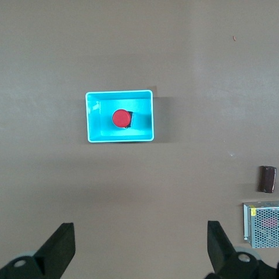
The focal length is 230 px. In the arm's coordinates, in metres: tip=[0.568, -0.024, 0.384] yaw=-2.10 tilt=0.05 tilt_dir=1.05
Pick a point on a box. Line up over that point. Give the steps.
Box: at (120, 136)
Spot straight below the gripper: (160, 152)
Gap right in the image ≈ -0.096 m
Gap up in the image ≈ 0.043 m
Image right, in the arm's axes = (cos(yaw), sin(yaw)) = (cos(-2.10), sin(-2.10)) = (-0.505, -0.863)
Image up, in the arm's axes = (-sin(yaw), cos(yaw)) = (0.863, -0.505)
Move = gap right × image right + gap up × image up = -0.096 × (-0.505, -0.863) + 0.043 × (0.863, -0.505) = (0.086, 0.061) m
Goal = tip + move = (0.568, -0.024) + (0.086, 0.061) = (0.654, 0.037) m
Length of the move = √(0.086² + 0.061²) = 0.105 m
Lined up before the move (within 0.02 m)? 0.105 ≥ 0.02, so no
